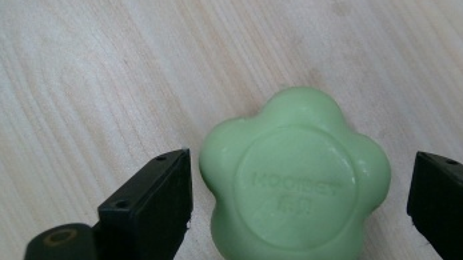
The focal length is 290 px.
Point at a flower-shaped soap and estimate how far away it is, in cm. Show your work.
Position in the image: (295, 182)
Edges: (211, 234), (378, 147)
Apparent size = sqrt((378 - 211)^2 + (234 - 147)^2) = 188 px
Physical size ≈ 6.2 cm
Distance = focal length * physical size / apparent size = 290 * 6.2 / 188 = 9.6 cm
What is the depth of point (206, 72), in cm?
12.4
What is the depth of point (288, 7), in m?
0.125
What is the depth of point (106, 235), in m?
0.062
